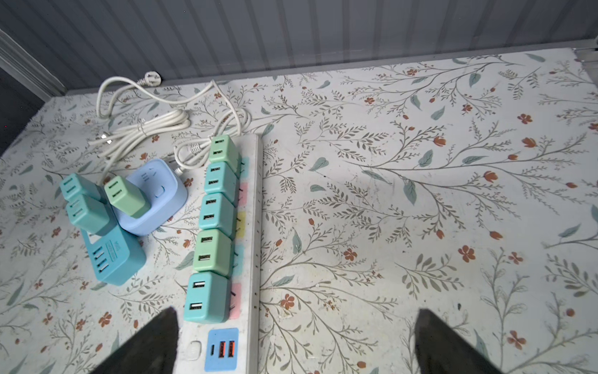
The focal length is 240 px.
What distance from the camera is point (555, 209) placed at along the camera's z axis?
27.8 centimetres

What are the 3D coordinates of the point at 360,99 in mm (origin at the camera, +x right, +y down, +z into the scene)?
(105, -140, 415)

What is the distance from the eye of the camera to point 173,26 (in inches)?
18.94

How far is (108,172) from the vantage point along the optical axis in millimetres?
447

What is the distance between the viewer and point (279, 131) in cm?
41.7

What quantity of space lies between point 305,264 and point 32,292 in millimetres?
409

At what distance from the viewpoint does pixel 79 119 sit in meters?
0.549

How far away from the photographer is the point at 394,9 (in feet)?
1.338

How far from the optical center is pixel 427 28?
425 mm

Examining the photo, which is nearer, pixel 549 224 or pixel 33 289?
pixel 549 224

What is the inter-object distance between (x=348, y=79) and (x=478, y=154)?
24.1 cm

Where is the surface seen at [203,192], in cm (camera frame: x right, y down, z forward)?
(-15.3, 0.8, 38.4)

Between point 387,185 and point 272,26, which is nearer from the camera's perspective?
point 387,185

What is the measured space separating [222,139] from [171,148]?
0.588 feet

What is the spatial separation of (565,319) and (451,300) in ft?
0.315

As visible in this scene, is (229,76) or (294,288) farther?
(229,76)

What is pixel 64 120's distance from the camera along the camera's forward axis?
55.8 cm

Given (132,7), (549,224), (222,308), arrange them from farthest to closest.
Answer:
(132,7) > (549,224) > (222,308)

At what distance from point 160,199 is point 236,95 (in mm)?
242

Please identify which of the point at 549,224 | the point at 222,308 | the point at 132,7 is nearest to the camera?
the point at 222,308

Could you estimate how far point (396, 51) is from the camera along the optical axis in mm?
468

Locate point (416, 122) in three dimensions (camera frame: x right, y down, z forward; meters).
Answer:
(0.179, -0.092, 0.371)

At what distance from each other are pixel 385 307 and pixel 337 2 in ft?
1.450
